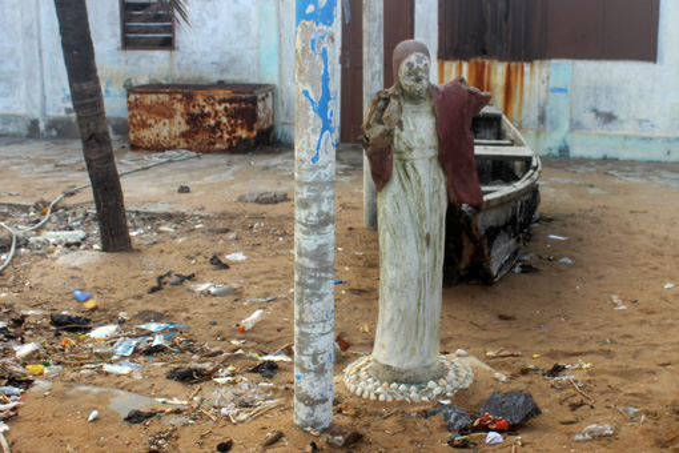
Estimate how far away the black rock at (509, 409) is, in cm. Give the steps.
Endpoints: (478, 411), (541, 411)
Real size ≈ 34.4 cm
Size in pixels = 541 − 478 = 63 px
Focal length ≈ 770 px
Distance from the camera = focal length × real size / size in pixels = 770 × 34.4 / 63 = 420.4 cm
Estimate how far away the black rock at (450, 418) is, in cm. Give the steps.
Endpoints: (433, 407), (468, 431)
Real size ≈ 22.9 cm
Size in pixels = √((468 − 433)² + (431 − 407)²) = 42 px
Distance from the camera = focal length × real size / size in pixels = 770 × 22.9 / 42 = 419.8 cm
